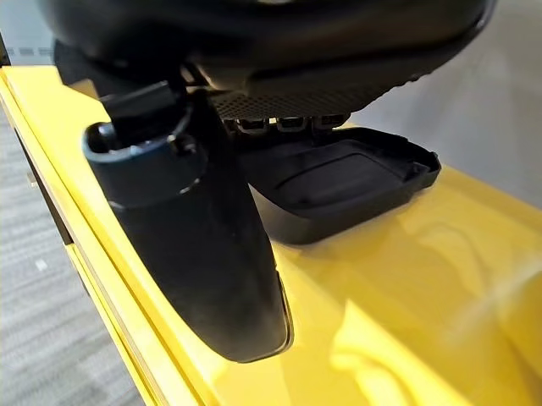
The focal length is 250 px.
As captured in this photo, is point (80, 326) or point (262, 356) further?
point (80, 326)

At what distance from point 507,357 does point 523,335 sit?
29 mm

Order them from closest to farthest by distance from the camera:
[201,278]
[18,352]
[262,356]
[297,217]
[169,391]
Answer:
1. [201,278]
2. [262,356]
3. [169,391]
4. [297,217]
5. [18,352]

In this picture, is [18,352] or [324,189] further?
[18,352]

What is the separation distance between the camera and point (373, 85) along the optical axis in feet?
0.180

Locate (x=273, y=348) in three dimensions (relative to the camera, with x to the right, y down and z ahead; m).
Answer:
(0.002, 0.054, 0.098)

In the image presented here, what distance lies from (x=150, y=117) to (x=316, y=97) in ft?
0.122

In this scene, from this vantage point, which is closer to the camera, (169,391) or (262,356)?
(262,356)

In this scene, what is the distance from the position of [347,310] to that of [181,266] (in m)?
0.136

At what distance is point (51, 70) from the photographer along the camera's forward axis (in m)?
0.448

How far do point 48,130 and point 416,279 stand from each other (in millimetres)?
401

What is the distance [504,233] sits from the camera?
26.8cm

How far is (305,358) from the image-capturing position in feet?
0.473

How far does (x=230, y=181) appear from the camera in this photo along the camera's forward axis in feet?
0.222

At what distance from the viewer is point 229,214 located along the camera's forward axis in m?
0.068

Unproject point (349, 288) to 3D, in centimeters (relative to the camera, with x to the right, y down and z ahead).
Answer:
(5.8, 5.8, 18.4)

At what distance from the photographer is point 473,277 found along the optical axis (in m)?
0.211

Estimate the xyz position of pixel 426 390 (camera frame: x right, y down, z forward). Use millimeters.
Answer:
(85, 99, 137)

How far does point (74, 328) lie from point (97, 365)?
0.141m

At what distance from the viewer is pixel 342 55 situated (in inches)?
1.85

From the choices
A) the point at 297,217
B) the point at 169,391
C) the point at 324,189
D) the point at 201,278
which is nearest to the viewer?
the point at 201,278

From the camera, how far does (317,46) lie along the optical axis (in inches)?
1.77

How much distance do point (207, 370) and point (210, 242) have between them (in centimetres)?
10.4
